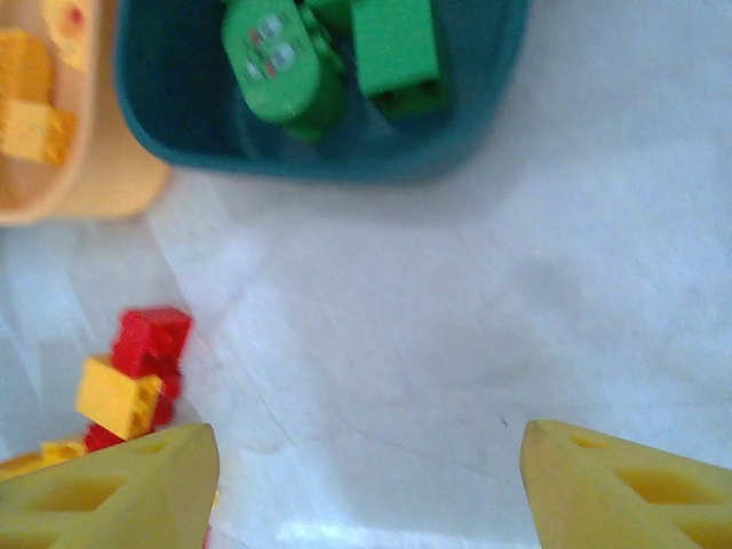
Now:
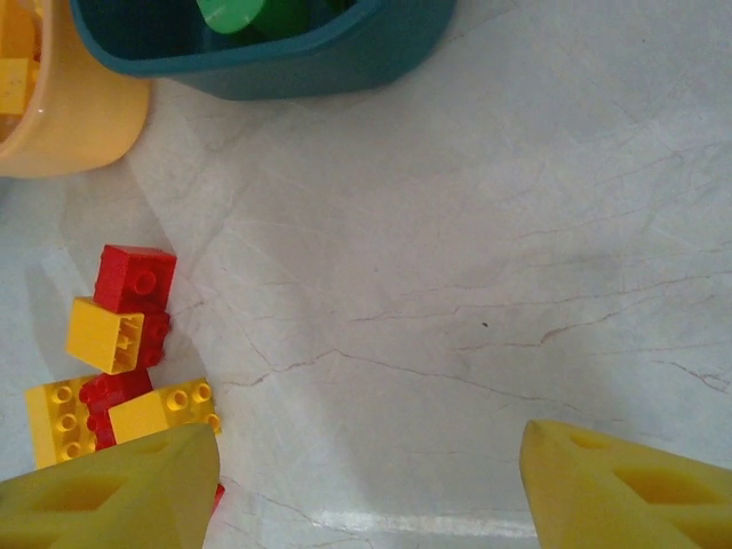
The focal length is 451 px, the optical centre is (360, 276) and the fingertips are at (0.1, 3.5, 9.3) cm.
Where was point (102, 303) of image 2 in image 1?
[120, 367]
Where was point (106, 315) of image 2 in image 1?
[124, 379]
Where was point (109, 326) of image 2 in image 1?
[125, 391]
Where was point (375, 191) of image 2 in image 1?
[404, 282]
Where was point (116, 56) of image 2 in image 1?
[157, 142]
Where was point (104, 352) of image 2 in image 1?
[118, 415]
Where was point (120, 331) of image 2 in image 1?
[136, 395]
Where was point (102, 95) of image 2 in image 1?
[129, 158]
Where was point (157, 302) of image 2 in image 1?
[171, 362]
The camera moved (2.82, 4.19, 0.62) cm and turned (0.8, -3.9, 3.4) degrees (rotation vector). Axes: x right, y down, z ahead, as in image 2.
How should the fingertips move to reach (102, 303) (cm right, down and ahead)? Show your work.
In image 1: (120, 367)
Lens distortion: small
Without the rotation = (120, 367) rotated by (-0.8, 3.9, -3.4) degrees = (163, 383)
Shift in y = 383 - 303 = 80 px
Pixels from centre = 383 - 276 = 107 px
Depth = (focal length × move down - pixels from centre × move ahead) / shift = (451 × 4.19 - 107 × 0.62) / 80 = (1889.69 - 66.34) / 80 = 1823.35 / 80 = 22.8 cm
Right of the camera ≈ -13.2 cm
Down from the camera ≈ 1.4 cm
From the fingertips = (right, down, depth) - fingertips = (-13.2, 1.4, 22.8) - (0.1, 3.5, 9.3) = (-13.3, -2.1, 13.5) cm
Between the fingers? no
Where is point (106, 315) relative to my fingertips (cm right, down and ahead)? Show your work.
In image 1: (124, 379)
Lens distortion: small
Without the rotation = (124, 379) rotated by (-0.8, 3.9, -3.4) degrees = (167, 395)
Shift in y = 395 - 315 = 80 px
Pixels from centre = 395 - 276 = 119 px
Depth = (focal length × move down - pixels from centre × move ahead) / shift = (451 × 4.19 - 119 × 0.62) / 80 = (1889.69 - 73.78) / 80 = 1815.91 / 80 = 22.7 cm
Right of the camera ≈ -12.9 cm
Down from the camera ≈ 2.0 cm
From the fingertips = (right, down, depth) - fingertips = (-12.9, 2.0, 22.7) - (0.1, 3.5, 9.3) = (-13.0, -1.5, 13.4) cm
Between the fingers? no
